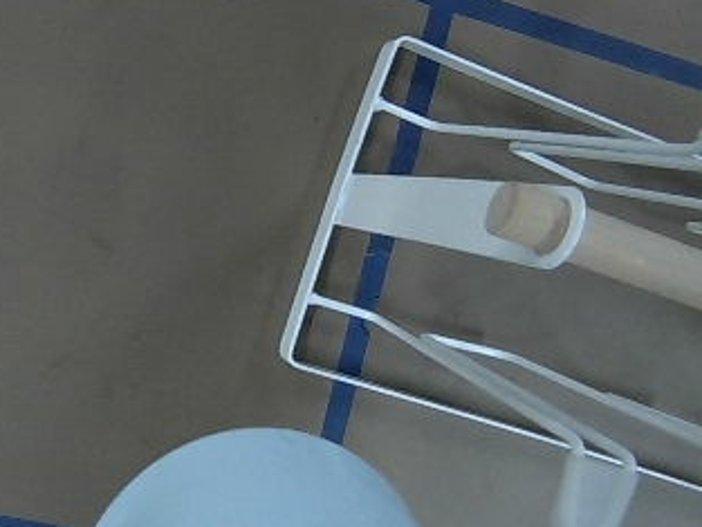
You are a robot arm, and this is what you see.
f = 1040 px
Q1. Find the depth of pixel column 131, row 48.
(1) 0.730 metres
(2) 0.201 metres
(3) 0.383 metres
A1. (3) 0.383 metres

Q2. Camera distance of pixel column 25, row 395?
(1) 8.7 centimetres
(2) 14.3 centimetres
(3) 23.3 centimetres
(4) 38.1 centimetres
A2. (4) 38.1 centimetres

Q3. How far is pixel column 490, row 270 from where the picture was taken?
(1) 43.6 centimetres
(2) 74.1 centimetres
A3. (1) 43.6 centimetres

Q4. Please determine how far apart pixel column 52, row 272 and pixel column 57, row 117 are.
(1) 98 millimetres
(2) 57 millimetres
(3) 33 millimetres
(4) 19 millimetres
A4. (2) 57 millimetres

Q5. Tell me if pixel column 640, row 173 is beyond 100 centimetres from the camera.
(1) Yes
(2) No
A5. (2) No

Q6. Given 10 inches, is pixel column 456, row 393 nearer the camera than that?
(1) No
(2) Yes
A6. (1) No

